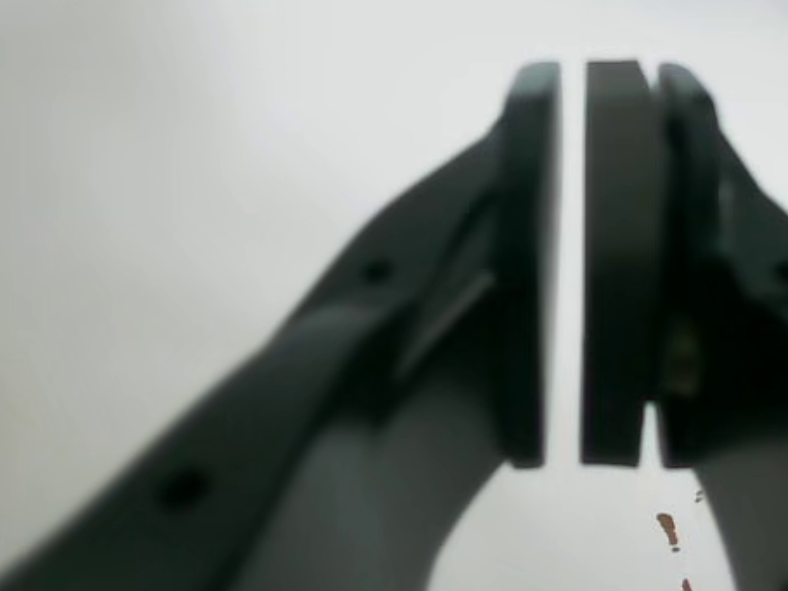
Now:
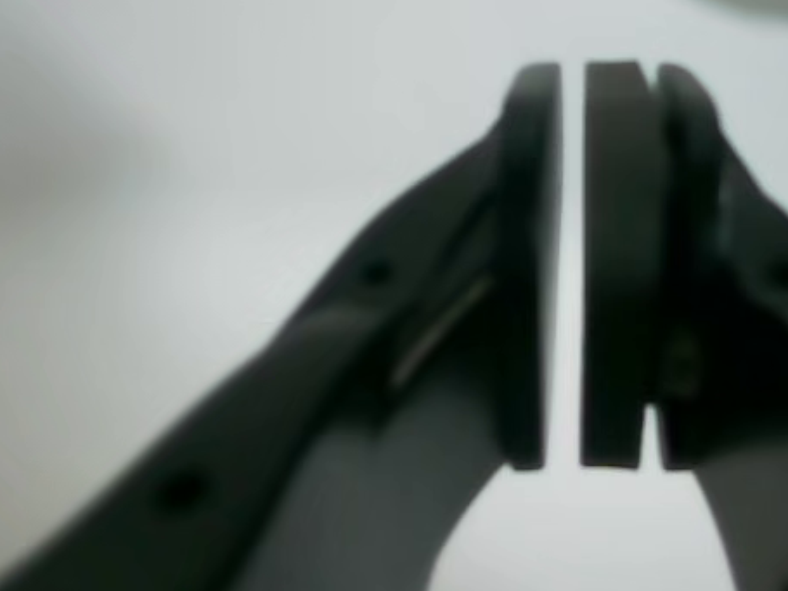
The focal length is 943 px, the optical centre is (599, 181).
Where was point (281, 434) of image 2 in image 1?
on the gripper
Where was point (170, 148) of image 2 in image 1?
out of view
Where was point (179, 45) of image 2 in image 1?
out of view
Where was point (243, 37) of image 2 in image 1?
out of view
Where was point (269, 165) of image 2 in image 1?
out of view
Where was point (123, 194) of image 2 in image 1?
out of view
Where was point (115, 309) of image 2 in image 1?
out of view
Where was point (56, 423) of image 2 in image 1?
out of view
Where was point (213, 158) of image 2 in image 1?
out of view
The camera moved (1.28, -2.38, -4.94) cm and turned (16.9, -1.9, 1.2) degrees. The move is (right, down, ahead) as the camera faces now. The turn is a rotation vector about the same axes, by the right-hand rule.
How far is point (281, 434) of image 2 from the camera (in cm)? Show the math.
Match in image 1: it moves with the camera, so can't triangulate
Estimated depth ~ 6.7 cm
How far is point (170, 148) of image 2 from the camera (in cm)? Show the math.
Match in image 1: out of view, so can't triangulate
Estimated depth ~ 33.7 cm
